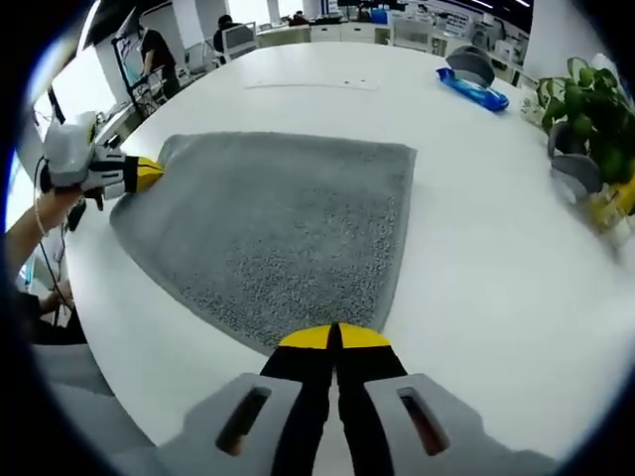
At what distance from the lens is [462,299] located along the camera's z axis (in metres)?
0.123

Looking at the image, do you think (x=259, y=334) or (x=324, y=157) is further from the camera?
(x=324, y=157)

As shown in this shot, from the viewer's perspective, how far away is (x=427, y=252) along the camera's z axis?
145 mm

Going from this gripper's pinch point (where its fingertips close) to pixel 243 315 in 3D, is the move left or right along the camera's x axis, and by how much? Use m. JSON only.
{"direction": "left", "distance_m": 0.068}

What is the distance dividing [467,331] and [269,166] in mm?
211

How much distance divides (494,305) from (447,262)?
0.056 meters

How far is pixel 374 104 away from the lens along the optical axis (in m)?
0.261

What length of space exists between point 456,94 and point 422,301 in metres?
0.419

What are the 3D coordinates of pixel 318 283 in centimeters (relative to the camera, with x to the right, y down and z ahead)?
(-0.6, 3.2, 12.6)

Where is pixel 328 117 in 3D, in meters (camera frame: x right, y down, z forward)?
(0.000, -0.149, 0.246)

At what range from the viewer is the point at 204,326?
127 mm

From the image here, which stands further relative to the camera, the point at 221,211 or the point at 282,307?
the point at 221,211

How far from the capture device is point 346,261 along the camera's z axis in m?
0.131

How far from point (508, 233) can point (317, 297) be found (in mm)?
182

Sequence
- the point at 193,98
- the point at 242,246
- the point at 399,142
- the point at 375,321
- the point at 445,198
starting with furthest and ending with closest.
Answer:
the point at 193,98, the point at 399,142, the point at 445,198, the point at 242,246, the point at 375,321

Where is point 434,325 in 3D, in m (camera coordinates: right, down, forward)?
(0.071, 0.063, 0.118)

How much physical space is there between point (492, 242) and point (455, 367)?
0.358 feet

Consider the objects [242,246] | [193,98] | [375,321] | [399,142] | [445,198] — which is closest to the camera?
[375,321]

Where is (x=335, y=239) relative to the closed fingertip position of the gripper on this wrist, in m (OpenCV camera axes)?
(-0.006, -0.050, 0.010)

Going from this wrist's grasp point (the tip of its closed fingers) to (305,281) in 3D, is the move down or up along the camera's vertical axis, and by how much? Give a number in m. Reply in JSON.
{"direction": "up", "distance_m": 0.025}

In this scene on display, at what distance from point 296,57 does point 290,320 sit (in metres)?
0.711

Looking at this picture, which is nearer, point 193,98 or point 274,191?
point 274,191

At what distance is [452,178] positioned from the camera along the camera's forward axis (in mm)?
180

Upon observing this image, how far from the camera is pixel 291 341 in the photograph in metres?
0.084

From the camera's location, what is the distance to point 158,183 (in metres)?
0.201

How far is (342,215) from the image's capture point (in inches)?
5.69

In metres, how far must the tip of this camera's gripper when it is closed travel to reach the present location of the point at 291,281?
0.042
